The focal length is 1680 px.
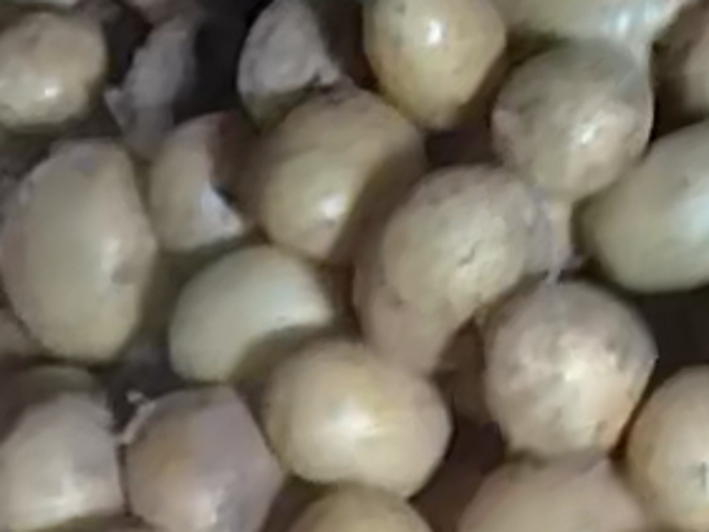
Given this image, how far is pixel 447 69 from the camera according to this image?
393 mm

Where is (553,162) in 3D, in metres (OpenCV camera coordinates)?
(0.045, -0.023, 0.374)

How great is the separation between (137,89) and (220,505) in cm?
15.9

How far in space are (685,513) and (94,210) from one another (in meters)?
0.190

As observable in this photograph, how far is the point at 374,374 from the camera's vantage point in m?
0.386

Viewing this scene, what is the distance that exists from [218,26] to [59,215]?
7.8 cm

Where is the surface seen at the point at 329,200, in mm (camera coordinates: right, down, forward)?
(-6, -15, 392)

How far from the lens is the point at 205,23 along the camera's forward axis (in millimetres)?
499

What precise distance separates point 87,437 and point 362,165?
91 millimetres

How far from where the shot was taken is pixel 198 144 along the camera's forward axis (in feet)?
1.450

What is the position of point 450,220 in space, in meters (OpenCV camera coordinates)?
(0.021, -0.010, 0.358)

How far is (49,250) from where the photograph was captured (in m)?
0.460

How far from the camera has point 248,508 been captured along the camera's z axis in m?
0.384

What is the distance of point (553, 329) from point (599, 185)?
4.7 cm

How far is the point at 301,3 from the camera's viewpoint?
44.7 cm

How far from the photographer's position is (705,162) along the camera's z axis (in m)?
0.376

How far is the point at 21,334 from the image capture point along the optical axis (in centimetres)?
47.6
